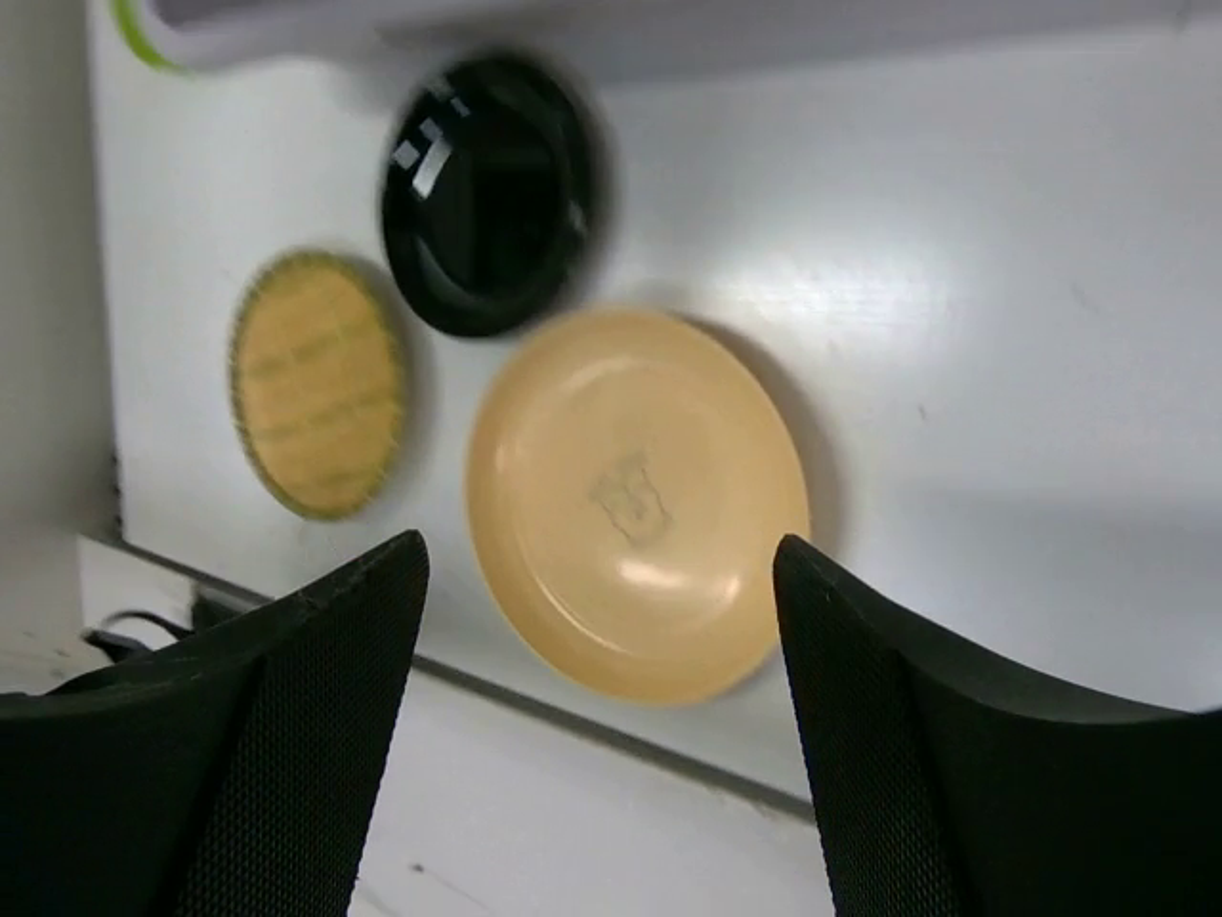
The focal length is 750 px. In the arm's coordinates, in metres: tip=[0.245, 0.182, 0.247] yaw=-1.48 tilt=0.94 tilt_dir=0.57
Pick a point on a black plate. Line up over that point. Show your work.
Black plate: at (489, 191)
Spot straight below the gripper: (879, 465)
Gap right in the image ≈ -0.208 m
Gap up in the image ≈ 0.143 m
Image right, in the arm's axes = (cos(yaw), sin(yaw)) = (cos(-1.48), sin(-1.48)) = (0.091, -0.996)
Image up, in the arm's axes = (-sin(yaw), cos(yaw)) = (0.996, 0.091)
Move = gap right * image right + gap up * image up = -0.208 * (0.091, -0.996) + 0.143 * (0.996, 0.091) = (0.123, 0.220) m
New position = tip + move = (0.245, 0.182) + (0.123, 0.220) = (0.368, 0.402) m
Distance to move = sqrt(0.123^2 + 0.220^2) = 0.252 m
Already lined up (within 0.02 m)? 0.252 >= 0.02, so no
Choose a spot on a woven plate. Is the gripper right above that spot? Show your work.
Woven plate: at (316, 354)
Spot straight below the gripper: (879, 465)
Gap right in the image ≈ -0.366 m
Gap up in the image ≈ 0.058 m
Image right, in the arm's axes = (cos(yaw), sin(yaw)) = (cos(-1.48), sin(-1.48)) = (0.091, -0.996)
Image up, in the arm's axes = (-sin(yaw), cos(yaw)) = (0.996, 0.091)
Move = gap right * image right + gap up * image up = -0.366 * (0.091, -0.996) + 0.058 * (0.996, 0.091) = (0.024, 0.370) m
New position = tip + move = (0.245, 0.182) + (0.024, 0.370) = (0.269, 0.552) m
Distance to move = sqrt(0.024^2 + 0.370^2) = 0.371 m
Lined up (within 0.02 m)? 0.371 >= 0.02, so no
